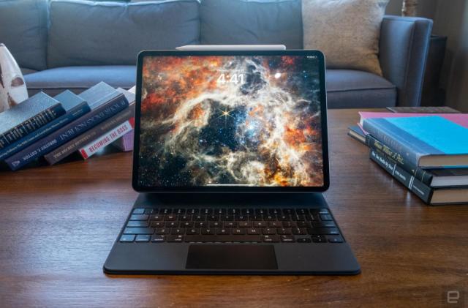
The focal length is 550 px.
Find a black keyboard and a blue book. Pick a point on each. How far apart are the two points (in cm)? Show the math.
Black keyboard: at (231, 225), depth ≈ 69.4 cm
Blue book: at (97, 114), depth ≈ 90.5 cm
Gap in the image plane ≈ 27.3 cm
Depth gap = 90.5 − 69.4 = 21.1 cm
Total distance = √(gap in the image plane² + depth gap²) = √(27.3² + 21.1²) = 34.5 cm
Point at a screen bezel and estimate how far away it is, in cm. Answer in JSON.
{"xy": [232, 187], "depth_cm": 75.6}
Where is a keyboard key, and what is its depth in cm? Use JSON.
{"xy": [224, 238], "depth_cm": 67.1}
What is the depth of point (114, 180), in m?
0.838
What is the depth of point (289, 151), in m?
0.771
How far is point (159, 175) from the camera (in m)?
0.759
